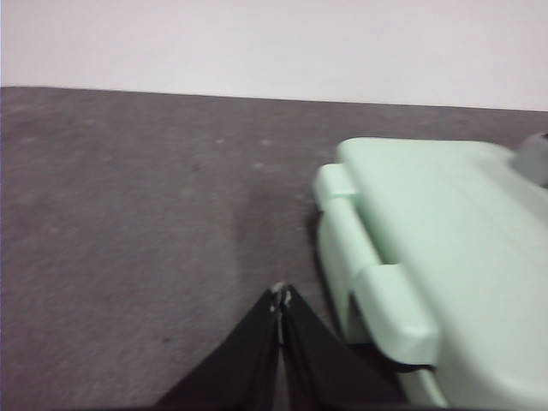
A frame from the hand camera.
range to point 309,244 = 357 mm
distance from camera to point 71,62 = 630 mm
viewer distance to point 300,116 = 645 mm
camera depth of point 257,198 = 415 mm
